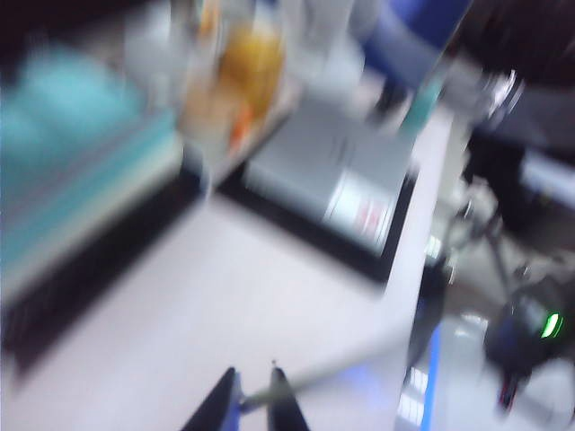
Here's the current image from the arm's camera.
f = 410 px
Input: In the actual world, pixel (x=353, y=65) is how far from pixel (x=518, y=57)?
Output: Looks like 204.0 cm.
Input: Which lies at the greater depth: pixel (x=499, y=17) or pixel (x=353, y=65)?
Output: It would be pixel (x=499, y=17).
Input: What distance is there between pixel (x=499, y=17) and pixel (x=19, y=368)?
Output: Just about 303.6 cm.
